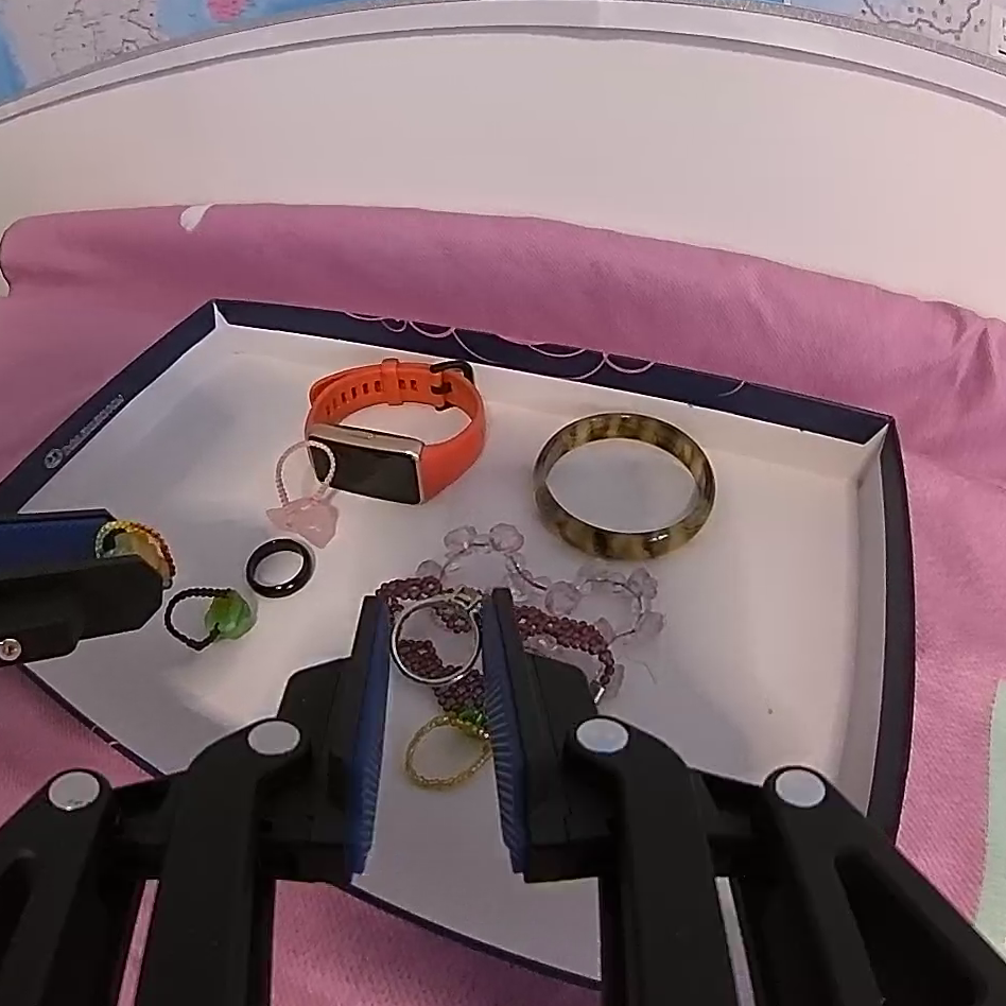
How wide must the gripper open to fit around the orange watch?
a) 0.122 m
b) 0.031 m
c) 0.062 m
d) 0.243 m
c) 0.062 m
